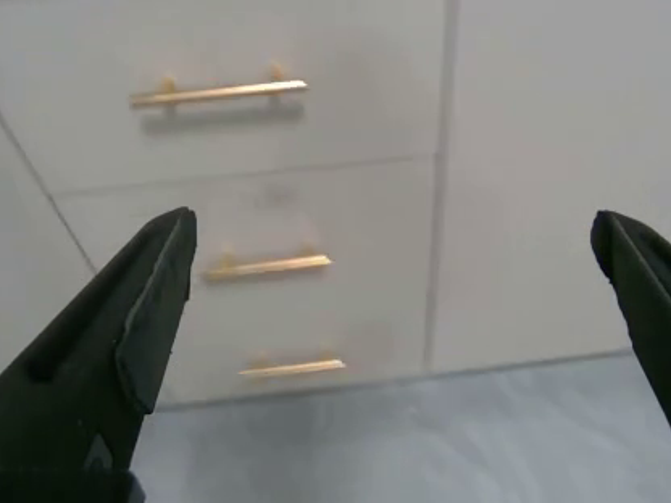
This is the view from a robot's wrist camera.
(1) What's the camera's distance to the spot at pixel (x=381, y=186), in cm? Round it. Leave out the unit.
Solution: 63
(2) How far is the spot at pixel (x=7, y=202) from me, looking through this camera, in cm? Round it. Leave out the unit.
Solution: 58
(3) does the spot at pixel (x=492, y=484) sit further than 200 cm away from the lens
True or false?
Solution: false
(4) Roughly how far is the spot at pixel (x=537, y=429) from the spot at pixel (x=7, y=202) in the actual scene, in cm? Round it. Leave out the unit.
Solution: 87
(5) Tell me how far into the scene the spot at pixel (x=549, y=407) sits, measured from the camera. Give it in cm. Round it. Leave out the unit.
Solution: 94
(6) Depth to the spot at pixel (x=42, y=257), please. Give it in cm. Round it. Leave out the unit.
Solution: 64
(7) Determine whether the spot at pixel (x=39, y=18) is positioned at a distance of less than 78 cm from the camera. True or false?
Solution: true
(8) How far are the spot at pixel (x=549, y=407) and the spot at pixel (x=39, y=18) from each other, in cm? Round it. Leave out the unit.
Solution: 94
